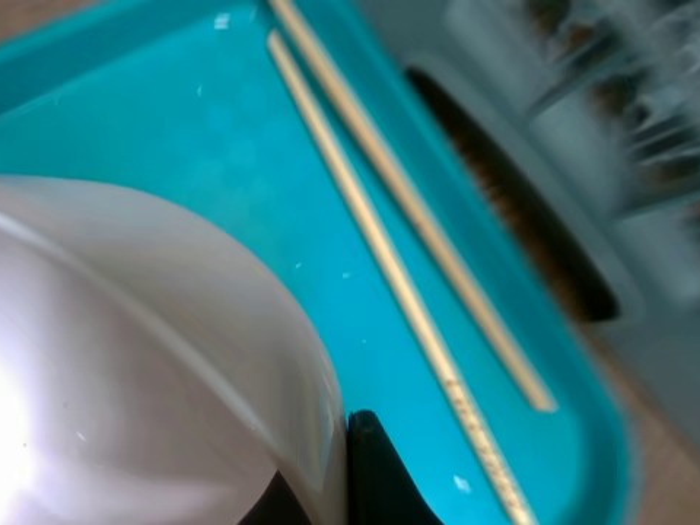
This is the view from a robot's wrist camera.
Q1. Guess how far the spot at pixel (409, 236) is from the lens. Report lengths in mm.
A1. 213 millimetres

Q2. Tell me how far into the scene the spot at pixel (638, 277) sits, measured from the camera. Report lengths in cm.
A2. 19.9 centimetres

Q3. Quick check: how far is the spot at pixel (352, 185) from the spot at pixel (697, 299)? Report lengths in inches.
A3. 5.7 inches

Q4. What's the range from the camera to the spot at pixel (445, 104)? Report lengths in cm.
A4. 21.3 centimetres

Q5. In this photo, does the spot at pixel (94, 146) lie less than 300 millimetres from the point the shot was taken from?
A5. yes

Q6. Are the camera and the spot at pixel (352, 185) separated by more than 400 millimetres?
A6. no

